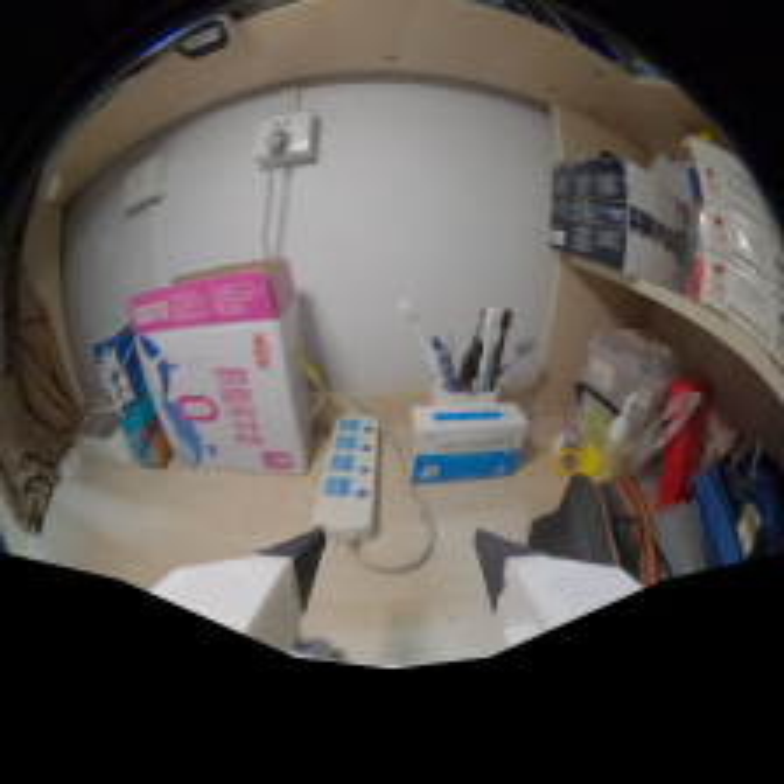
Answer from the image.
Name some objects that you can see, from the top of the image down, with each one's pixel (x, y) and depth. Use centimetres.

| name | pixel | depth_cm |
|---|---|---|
| toothbrush | [404, 306] | 33.0 |
| clear plastic container | [621, 362] | 32.7 |
| pen | [467, 372] | 37.9 |
| pink and white carton | [229, 390] | 33.6 |
| white pen holder | [439, 397] | 39.5 |
| blue and white box | [474, 439] | 36.4 |
| yellow tape roll | [565, 463] | 39.9 |
| white power strip | [344, 505] | 33.1 |
| dark gray pouch | [593, 523] | 21.0 |

